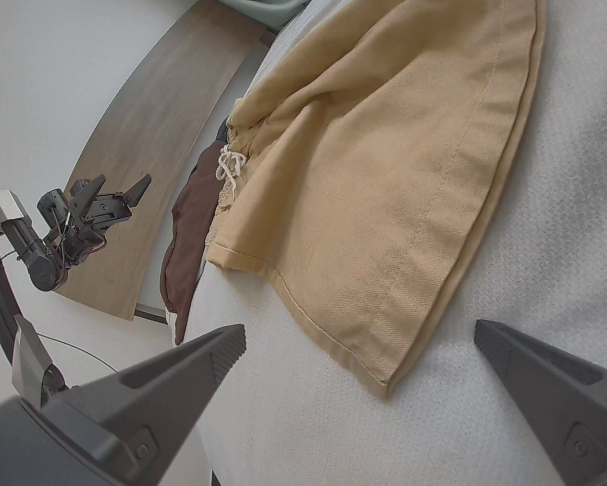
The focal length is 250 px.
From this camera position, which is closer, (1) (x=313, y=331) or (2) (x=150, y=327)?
(1) (x=313, y=331)

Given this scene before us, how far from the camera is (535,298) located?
51 mm

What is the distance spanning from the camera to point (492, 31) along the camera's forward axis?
0.070 meters

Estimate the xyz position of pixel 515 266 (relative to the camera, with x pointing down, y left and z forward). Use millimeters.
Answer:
(9, -62, 58)

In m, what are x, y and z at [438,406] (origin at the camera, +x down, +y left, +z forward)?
(0.056, -0.041, 0.068)

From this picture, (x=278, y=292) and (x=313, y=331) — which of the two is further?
(x=278, y=292)

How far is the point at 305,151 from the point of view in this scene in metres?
0.199

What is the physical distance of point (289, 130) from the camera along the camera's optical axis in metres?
0.199

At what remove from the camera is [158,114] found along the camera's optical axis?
0.872 meters

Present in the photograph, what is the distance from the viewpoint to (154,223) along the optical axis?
2.880ft

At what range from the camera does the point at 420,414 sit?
0.072 meters

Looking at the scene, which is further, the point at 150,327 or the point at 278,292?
the point at 150,327

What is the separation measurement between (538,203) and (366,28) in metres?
0.161

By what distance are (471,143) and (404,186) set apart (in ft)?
0.114

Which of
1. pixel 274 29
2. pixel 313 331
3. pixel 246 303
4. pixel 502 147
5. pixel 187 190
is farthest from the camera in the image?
pixel 274 29

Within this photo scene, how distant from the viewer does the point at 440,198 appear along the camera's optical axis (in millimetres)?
85

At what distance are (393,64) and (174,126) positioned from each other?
103.0cm

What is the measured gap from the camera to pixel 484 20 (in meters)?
0.074

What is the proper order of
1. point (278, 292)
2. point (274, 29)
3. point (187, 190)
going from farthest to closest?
point (274, 29), point (187, 190), point (278, 292)

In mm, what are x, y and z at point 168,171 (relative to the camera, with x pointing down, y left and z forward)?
(-252, 525, 900)

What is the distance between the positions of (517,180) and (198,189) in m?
0.536

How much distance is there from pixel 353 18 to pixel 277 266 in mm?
193

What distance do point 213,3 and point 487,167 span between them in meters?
1.551
